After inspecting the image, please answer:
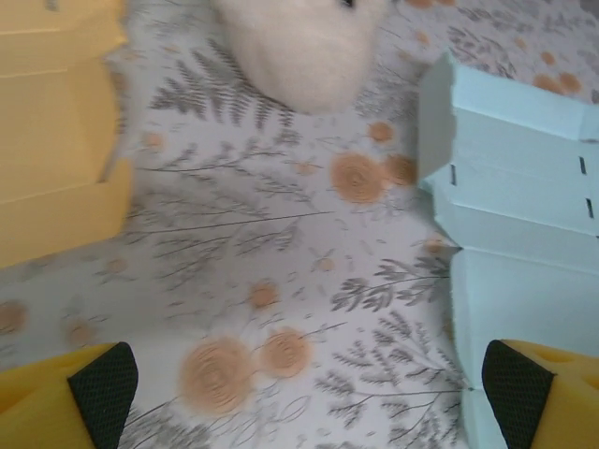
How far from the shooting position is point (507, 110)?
0.35 m

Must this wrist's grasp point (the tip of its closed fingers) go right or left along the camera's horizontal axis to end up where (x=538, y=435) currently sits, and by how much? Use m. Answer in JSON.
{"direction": "right", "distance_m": 0.046}

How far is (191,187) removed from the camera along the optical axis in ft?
0.82

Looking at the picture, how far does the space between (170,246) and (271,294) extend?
7.1cm

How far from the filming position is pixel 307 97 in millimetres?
256

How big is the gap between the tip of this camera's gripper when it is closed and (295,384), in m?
0.14

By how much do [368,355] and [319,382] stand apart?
0.04 meters

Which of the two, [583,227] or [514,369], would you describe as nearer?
[514,369]

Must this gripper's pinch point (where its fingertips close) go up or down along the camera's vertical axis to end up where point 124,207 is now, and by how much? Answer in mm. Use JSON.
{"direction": "up", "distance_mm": 44}

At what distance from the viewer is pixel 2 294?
0.646 feet

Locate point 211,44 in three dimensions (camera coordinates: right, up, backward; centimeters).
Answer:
(-7.7, 15.2, -30.6)

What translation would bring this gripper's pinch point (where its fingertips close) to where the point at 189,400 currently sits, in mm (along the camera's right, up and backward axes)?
(-64, -62, -106)

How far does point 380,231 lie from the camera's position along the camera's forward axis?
27.4 centimetres

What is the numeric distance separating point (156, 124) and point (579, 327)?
359 millimetres

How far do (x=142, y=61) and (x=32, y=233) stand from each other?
0.16 metres

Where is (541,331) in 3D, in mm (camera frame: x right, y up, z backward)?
(181, -81, -274)

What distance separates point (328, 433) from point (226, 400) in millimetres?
63

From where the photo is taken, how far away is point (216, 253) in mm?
236

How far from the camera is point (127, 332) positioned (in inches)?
8.07

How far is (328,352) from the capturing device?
229 mm

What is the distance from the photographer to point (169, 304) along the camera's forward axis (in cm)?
21.6

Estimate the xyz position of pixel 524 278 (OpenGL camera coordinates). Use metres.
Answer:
(0.178, -0.043, -0.290)

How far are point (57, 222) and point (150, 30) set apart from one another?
18.1cm

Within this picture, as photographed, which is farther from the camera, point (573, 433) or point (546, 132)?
point (546, 132)

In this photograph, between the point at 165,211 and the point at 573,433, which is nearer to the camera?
the point at 573,433

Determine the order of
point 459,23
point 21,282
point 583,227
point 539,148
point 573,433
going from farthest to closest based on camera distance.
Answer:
point 459,23 > point 539,148 > point 583,227 > point 21,282 > point 573,433

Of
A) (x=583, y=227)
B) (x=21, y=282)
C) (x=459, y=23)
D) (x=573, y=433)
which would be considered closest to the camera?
(x=573, y=433)
